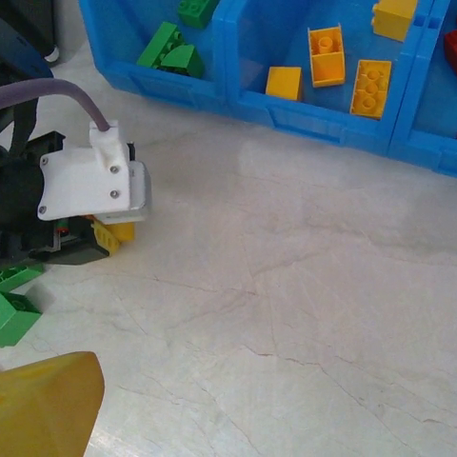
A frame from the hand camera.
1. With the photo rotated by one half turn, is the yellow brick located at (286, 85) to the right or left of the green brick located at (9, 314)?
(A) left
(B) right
A
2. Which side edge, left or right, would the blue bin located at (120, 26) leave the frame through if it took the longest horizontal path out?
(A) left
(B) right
B
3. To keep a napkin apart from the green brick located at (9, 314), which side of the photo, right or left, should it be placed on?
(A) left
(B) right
B
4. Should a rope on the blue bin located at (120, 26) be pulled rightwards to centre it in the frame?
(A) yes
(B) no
A
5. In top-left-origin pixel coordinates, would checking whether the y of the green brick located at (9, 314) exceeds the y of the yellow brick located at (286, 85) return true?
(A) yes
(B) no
A
